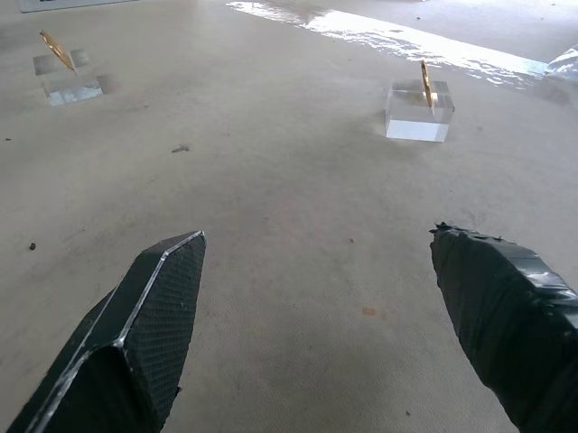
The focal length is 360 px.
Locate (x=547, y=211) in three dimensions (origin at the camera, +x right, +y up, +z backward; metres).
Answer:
(0.112, 0.002, -0.150)

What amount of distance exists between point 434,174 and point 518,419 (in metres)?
0.12

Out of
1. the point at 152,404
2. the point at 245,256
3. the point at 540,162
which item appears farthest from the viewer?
the point at 540,162

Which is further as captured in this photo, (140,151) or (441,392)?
(140,151)

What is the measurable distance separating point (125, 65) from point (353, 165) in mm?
188

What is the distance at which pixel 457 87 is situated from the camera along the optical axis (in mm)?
226

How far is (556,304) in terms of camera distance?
0.199 feet

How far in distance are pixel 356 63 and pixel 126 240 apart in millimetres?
199

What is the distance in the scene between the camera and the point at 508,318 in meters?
0.07

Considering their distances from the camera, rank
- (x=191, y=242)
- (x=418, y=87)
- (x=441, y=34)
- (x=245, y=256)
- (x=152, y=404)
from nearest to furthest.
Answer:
(x=152, y=404) < (x=191, y=242) < (x=245, y=256) < (x=418, y=87) < (x=441, y=34)

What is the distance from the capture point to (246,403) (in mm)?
100

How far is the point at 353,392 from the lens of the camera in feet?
0.33

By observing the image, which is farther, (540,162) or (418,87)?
(418,87)

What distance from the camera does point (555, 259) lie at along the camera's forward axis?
133 millimetres

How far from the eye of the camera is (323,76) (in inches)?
9.48

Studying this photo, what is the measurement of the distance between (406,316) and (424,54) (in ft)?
0.73

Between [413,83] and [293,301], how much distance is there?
0.18 meters

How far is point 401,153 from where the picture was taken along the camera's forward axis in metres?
0.18

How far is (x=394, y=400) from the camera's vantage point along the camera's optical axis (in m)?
0.10

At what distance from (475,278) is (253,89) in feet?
0.62

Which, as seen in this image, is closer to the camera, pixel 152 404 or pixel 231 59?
pixel 152 404

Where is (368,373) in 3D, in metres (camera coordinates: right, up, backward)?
(0.025, -0.046, -0.105)

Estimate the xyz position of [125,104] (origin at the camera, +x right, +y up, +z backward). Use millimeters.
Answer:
(-97, 69, -218)
